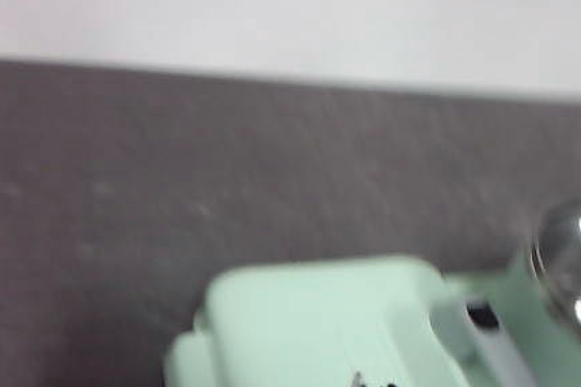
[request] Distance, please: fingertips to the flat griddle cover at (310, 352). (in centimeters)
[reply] 22.5 centimeters.
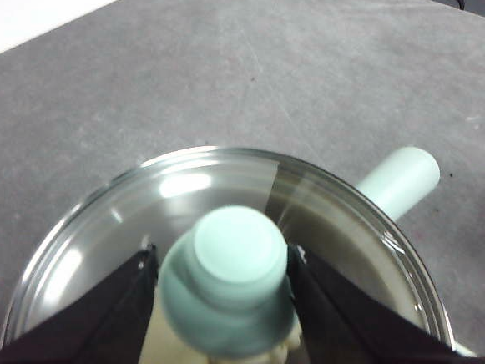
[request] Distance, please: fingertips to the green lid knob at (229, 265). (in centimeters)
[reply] 2.8 centimeters.
